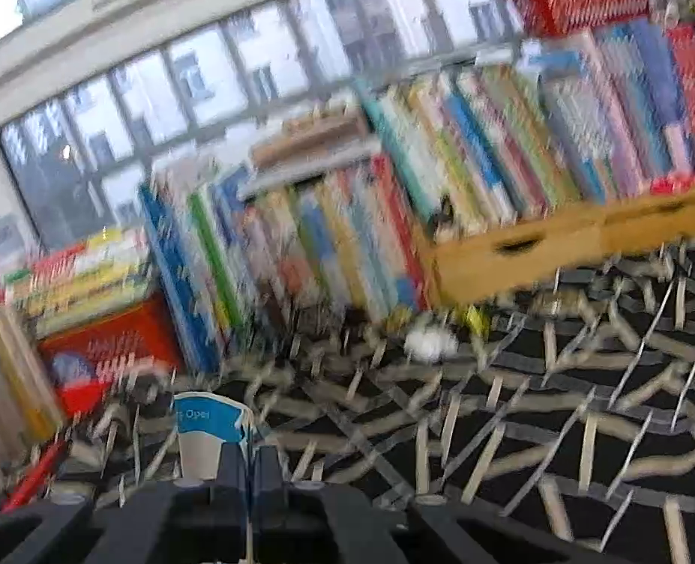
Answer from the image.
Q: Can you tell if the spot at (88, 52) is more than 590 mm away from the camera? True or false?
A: true
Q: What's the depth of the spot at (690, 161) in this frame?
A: 69.4 cm
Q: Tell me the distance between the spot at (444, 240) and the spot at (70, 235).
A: 76.2 cm
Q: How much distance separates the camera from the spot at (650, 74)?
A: 66.1 cm
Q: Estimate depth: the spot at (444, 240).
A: 73.3 cm
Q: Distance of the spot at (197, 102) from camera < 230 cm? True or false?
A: true
